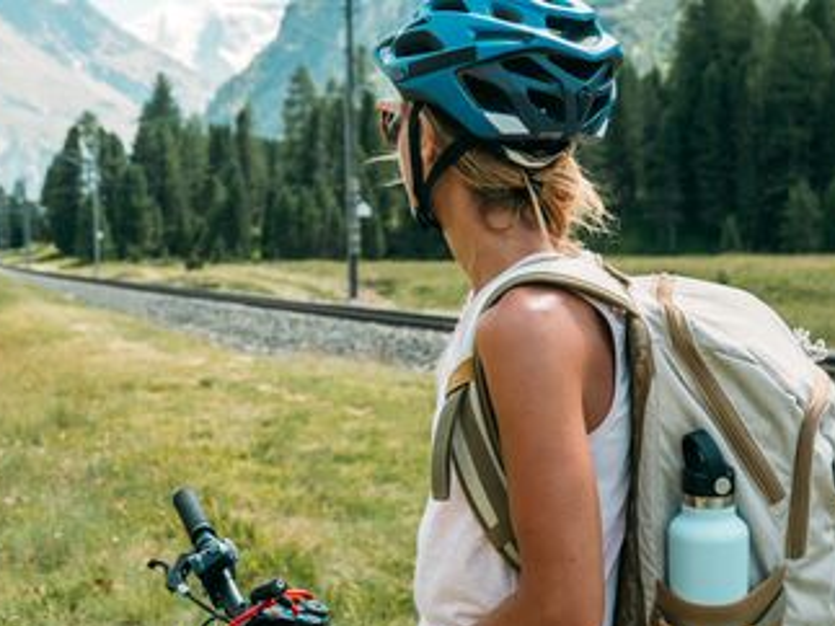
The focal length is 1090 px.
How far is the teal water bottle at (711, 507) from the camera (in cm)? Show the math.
Endpoints: (706, 431), (706, 606)
Real size ≈ 28.8 cm
Apparent size = 606 − 431 = 175 px
Distance = focal length × real size / apparent size = 1090 × 28.8 / 175 = 179.4 cm
